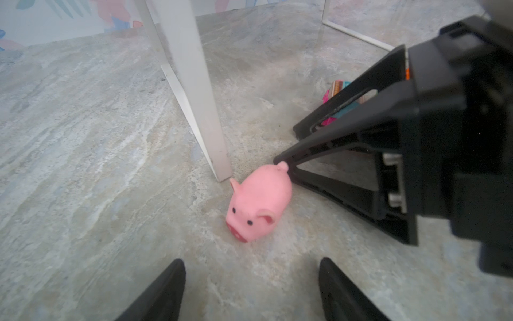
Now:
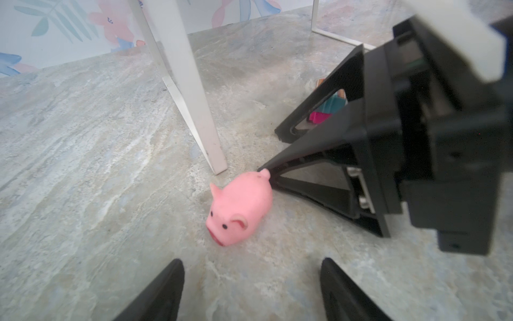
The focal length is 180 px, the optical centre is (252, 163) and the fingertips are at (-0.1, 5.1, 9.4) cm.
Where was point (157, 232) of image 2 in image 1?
[153, 245]
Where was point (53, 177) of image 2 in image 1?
[38, 174]
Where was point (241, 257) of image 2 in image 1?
[248, 279]
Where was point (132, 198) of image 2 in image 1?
[126, 204]
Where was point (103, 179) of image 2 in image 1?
[94, 180]
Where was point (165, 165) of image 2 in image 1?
[163, 167]
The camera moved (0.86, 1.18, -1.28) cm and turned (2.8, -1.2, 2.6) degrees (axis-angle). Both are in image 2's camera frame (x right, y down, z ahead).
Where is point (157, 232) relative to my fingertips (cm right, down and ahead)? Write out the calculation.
Match in image 1: (153, 245)
Lens distortion: small
Corrected for the turn = (153, 245) rotated by (-2.8, 1.2, -2.6) degrees = (160, 259)
Parallax in y = 259 - 232 = 27 px
Pixels from centre = 259 - 163 = 96 px
Depth = (focal length × move down - pixels from centre × move ahead) / parallax = (180 × 1.18 - 96 × (-1.28)) / 27 = (212.4 - (-122.88)) / 27 = 335.28 / 27 = 12.4 cm
Right of the camera ≈ -6.6 cm
Down from the camera ≈ 4.4 cm
Offset = (right, down, depth) - fingertips = (-6.6, 4.4, 12.4) - (-0.1, 5.1, 9.4) = (-6.5, -0.7, 3.0) cm
Between the fingers? no
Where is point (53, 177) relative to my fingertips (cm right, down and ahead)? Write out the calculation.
Match in image 1: (38, 174)
Lens distortion: small
Corrected for the turn = (38, 174) rotated by (-2.8, 1.2, -2.6) degrees = (47, 192)
Parallax in y = 192 - 177 = 15 px
Pixels from centre = 192 - 163 = 29 px
Depth = (focal length × move down - pixels from centre × move ahead) / parallax = (180 × 1.18 - 29 × (-1.28)) / 15 = (212.4 - (-37.12)) / 15 = 249.52 / 15 = 16.6 cm
Right of the camera = (x - centre x) × depth / focal length = (53 - 252) × 16.6 / 180 = -18.4 cm
Down from the camera = (y - centre y) × depth / focal length = (177 - 163) × 16.6 / 180 = 1.3 cm
Offset = (right, down, depth) - fingertips = (-18.4, 1.3, 16.6) - (-0.1, 5.1, 9.4) = (-18.3, -3.8, 7.2) cm
Between the fingers? no
